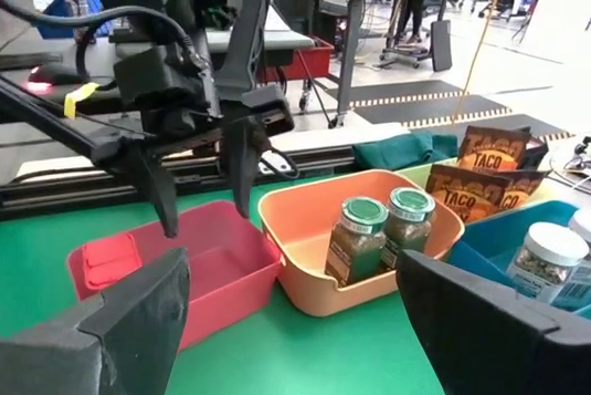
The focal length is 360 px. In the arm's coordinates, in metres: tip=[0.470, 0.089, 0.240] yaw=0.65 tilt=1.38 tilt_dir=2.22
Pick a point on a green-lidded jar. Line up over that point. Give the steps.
Green-lidded jar: pixel (358, 239)
Where the gripper would land: below the image
Gap right in the image ~ 0.080 m
Gap up in the image ~ 0.191 m
Image right, in the arm's axes = (cos(yaw), sin(yaw)) = (cos(0.65), sin(0.65)) = (0.796, 0.605)
Image up, in the arm's axes = (-sin(yaw), cos(yaw)) = (-0.605, 0.796)
Move = gap right * image right + gap up * image up = 0.080 * (0.796, 0.605) + 0.191 * (-0.605, 0.796) = (-0.052, 0.200) m
Target = tip + move = (0.470, 0.089) + (-0.052, 0.200) = (0.418, 0.289) m
Distance to move = sqrt((-0.052)**2 + 0.200**2) = 0.207 m
Lined up already (within 0.02 m)? 0.207 >= 0.02, so no
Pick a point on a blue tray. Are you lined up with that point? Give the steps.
Blue tray: pixel (495, 238)
Where the gripper would land: below the image
Gap right in the image ~ 0.271 m
Gap up in the image ~ 0.262 m
Image right, in the arm's axes = (cos(yaw), sin(yaw)) = (cos(0.65), sin(0.65)) = (0.796, 0.605)
Image up, in the arm's axes = (-sin(yaw), cos(yaw)) = (-0.605, 0.796)
Move = gap right * image right + gap up * image up = 0.271 * (0.796, 0.605) + 0.262 * (-0.605, 0.796) = (0.057, 0.373) m
Target = tip + move = (0.470, 0.089) + (0.057, 0.373) = (0.527, 0.462) m
Distance to move = sqrt(0.057**2 + 0.373**2) = 0.377 m
Lined up (within 0.02 m)? 0.377 >= 0.02, so no
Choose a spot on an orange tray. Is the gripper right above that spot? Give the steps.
Orange tray: pixel (298, 209)
Where the gripper would land: below the image
Gap right in the image ~ 0.032 m
Gap up in the image ~ 0.292 m
Image right, in the arm's axes = (cos(yaw), sin(yaw)) = (cos(0.65), sin(0.65)) = (0.796, 0.605)
Image up, in the arm's axes = (-sin(yaw), cos(yaw)) = (-0.605, 0.796)
Move = gap right * image right + gap up * image up = 0.032 * (0.796, 0.605) + 0.292 * (-0.605, 0.796) = (-0.151, 0.252) m
Target = tip + move = (0.470, 0.089) + (-0.151, 0.252) = (0.319, 0.341) m
Distance to move = sqrt((-0.151)**2 + 0.252**2) = 0.294 m
Lined up (within 0.02 m)? 0.294 >= 0.02, so no
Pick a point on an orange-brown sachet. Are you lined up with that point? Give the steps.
Orange-brown sachet: pixel (468, 189)
Where the gripper would land: below the image
Gap right in the image ~ 0.223 m
Gap up in the image ~ 0.269 m
Image right, in the arm's axes = (cos(yaw), sin(yaw)) = (cos(0.65), sin(0.65)) = (0.796, 0.605)
Image up, in the arm's axes = (-sin(yaw), cos(yaw)) = (-0.605, 0.796)
Move = gap right * image right + gap up * image up = 0.223 * (0.796, 0.605) + 0.269 * (-0.605, 0.796) = (0.015, 0.349) m
Target = tip + move = (0.470, 0.089) + (0.015, 0.349) = (0.485, 0.438) m
Distance to move = sqrt(0.015**2 + 0.349**2) = 0.349 m
Lined up (within 0.02 m)? 0.349 >= 0.02, so no
